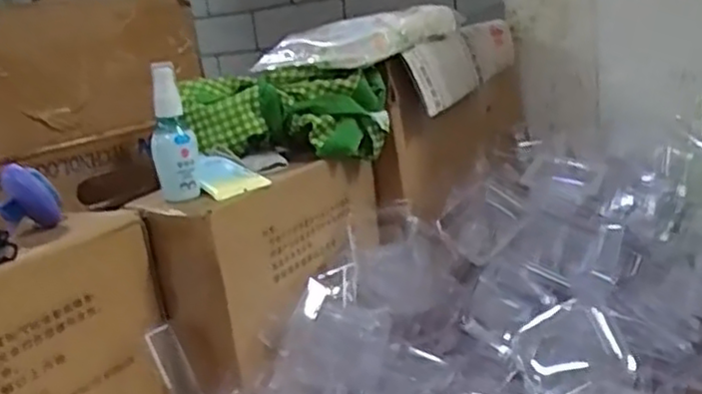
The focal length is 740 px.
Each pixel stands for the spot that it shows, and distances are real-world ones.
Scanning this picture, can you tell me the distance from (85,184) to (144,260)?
230 millimetres

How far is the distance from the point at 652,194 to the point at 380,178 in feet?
1.010

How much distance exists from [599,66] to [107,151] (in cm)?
66.0

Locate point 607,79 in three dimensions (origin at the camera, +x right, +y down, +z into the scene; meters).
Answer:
(0.353, -0.162, 1.021)

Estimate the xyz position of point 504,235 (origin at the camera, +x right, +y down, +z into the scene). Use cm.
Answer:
(15.5, 3.9, 74.5)

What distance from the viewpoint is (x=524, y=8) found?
1.071m

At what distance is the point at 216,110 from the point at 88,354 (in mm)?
293

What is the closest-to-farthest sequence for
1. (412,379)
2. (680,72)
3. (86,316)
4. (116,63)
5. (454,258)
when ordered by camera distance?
1. (86,316)
2. (412,379)
3. (454,258)
4. (116,63)
5. (680,72)

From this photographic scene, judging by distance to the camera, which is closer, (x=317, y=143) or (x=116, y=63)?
(x=317, y=143)

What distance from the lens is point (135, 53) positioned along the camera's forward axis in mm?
882

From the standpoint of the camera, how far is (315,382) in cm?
63.0

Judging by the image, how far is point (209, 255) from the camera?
24.58 inches

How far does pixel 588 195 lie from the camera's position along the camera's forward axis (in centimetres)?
72.4

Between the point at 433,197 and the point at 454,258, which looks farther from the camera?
the point at 433,197

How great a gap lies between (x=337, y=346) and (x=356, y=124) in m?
0.243

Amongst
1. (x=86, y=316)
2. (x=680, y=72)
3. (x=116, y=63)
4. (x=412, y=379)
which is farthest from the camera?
(x=680, y=72)

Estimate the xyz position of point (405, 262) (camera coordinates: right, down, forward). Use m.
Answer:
(0.054, 0.065, 0.734)

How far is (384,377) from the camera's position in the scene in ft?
2.092

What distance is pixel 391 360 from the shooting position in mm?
643

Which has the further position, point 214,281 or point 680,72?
point 680,72

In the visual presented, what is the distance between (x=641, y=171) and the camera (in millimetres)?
868

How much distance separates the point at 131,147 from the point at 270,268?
0.280 meters

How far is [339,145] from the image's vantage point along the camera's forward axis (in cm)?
76.0
